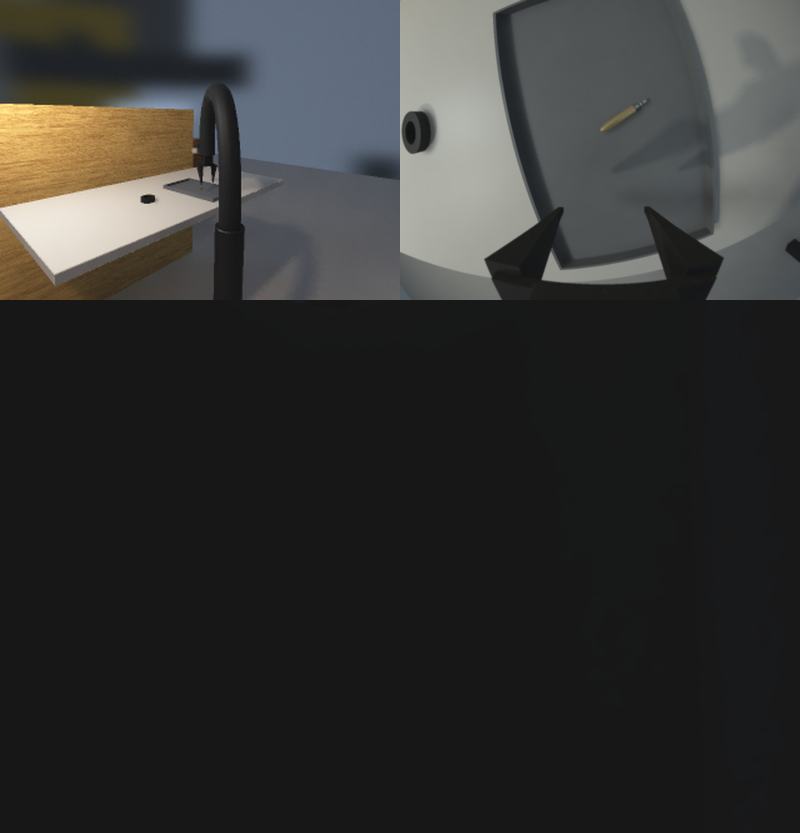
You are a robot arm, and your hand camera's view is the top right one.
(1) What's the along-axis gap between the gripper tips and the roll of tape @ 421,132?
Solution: 0.025 metres ahead.
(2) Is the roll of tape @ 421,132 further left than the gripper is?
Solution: yes
